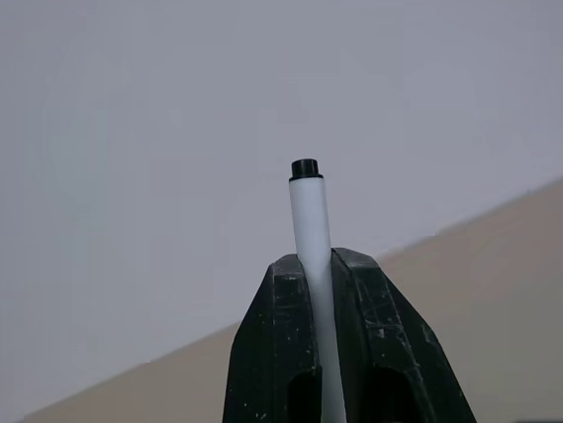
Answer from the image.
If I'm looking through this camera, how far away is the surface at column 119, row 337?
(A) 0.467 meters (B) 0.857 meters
A
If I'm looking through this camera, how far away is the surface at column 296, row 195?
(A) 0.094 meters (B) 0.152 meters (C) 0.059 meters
A
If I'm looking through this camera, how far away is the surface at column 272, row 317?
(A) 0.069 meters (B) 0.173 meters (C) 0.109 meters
A
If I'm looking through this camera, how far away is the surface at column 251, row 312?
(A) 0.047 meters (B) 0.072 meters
B
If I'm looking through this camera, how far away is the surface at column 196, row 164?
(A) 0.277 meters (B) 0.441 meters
B
